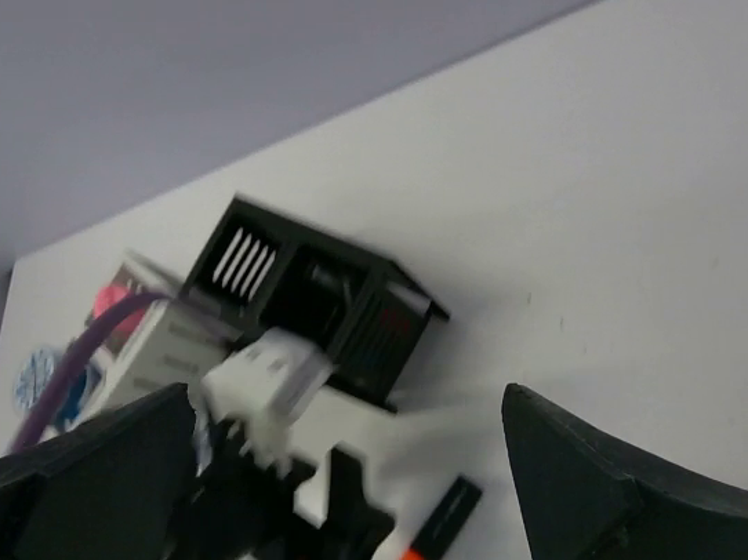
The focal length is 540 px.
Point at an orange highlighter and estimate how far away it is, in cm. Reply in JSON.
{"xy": [451, 513], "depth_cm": 42.7}
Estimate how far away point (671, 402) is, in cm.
39.2
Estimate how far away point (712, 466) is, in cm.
36.8
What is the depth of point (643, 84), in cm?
47.8
